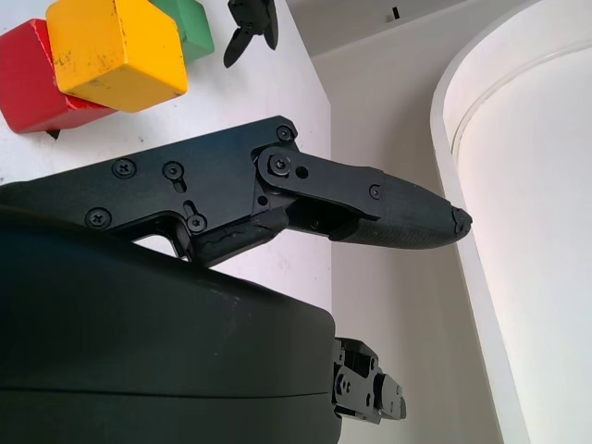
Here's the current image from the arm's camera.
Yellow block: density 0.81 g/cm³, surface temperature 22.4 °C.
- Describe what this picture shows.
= A black robotic gripper with screwed joints extends over a white surface, with red, yellow and green blocks at the upper left and a large round white object at the right.
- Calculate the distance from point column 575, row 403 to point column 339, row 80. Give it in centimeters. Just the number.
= 103.1
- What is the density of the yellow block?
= 0.81 g/cm³
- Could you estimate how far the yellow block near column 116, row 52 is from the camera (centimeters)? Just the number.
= 17.6
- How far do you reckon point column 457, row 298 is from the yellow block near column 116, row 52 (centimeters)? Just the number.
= 79.1
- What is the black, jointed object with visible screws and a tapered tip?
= A robot gripper finger
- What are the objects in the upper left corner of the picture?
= Colored blocks
